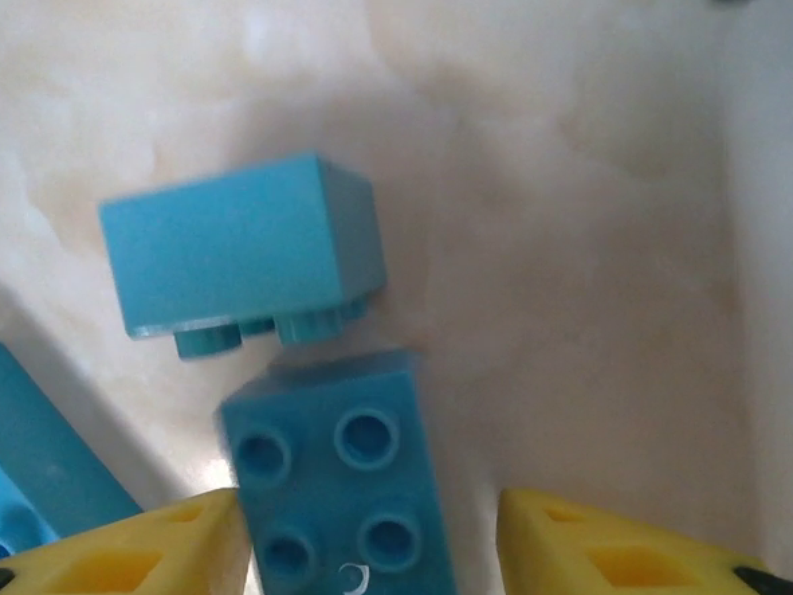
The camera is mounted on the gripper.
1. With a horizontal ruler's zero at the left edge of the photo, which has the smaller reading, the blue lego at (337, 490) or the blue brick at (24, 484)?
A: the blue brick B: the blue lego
A
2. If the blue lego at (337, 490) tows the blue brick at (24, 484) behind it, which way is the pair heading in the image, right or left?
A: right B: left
A
